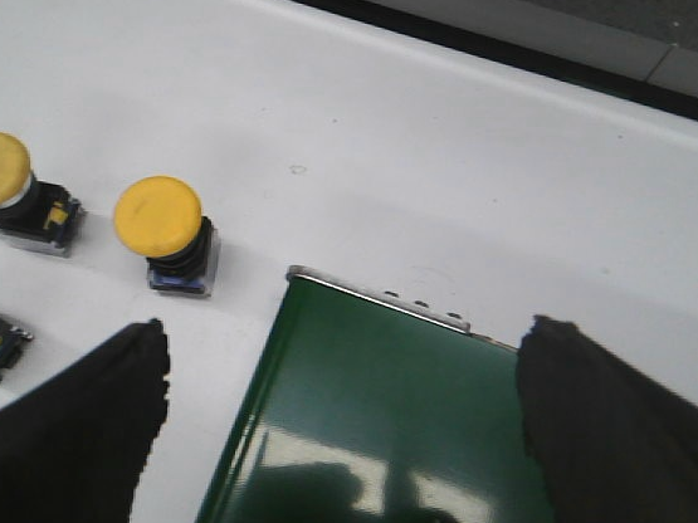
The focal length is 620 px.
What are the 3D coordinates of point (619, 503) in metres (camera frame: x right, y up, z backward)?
(0.038, -0.034, -0.090)

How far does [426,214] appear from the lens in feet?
1.144

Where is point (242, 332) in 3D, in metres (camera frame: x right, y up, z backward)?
(-0.055, -0.037, -0.322)

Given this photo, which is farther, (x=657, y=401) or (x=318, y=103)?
(x=318, y=103)

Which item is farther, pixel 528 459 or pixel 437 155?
pixel 437 155

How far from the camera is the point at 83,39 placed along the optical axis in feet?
1.250

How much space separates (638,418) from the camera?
88 mm

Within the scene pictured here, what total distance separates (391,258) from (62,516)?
26.2cm

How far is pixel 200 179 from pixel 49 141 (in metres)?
0.092

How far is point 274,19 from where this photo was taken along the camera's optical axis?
391 mm

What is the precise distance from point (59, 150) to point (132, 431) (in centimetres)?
29.3

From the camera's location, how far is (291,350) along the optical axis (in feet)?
0.827

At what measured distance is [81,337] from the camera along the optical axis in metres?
0.320

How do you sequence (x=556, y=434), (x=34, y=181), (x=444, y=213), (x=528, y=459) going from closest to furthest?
(x=556, y=434)
(x=528, y=459)
(x=34, y=181)
(x=444, y=213)

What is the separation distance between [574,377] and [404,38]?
32.7 centimetres

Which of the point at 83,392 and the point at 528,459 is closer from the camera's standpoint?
the point at 83,392

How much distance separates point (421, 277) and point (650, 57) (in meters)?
0.185

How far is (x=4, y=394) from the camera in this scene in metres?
0.310

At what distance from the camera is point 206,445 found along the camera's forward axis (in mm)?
303

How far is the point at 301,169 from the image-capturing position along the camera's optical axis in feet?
1.166

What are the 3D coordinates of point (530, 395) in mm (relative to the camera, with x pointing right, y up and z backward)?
(36, -27, -126)

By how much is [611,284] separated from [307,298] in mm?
179

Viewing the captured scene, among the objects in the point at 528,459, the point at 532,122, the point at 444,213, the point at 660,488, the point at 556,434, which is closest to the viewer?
the point at 660,488
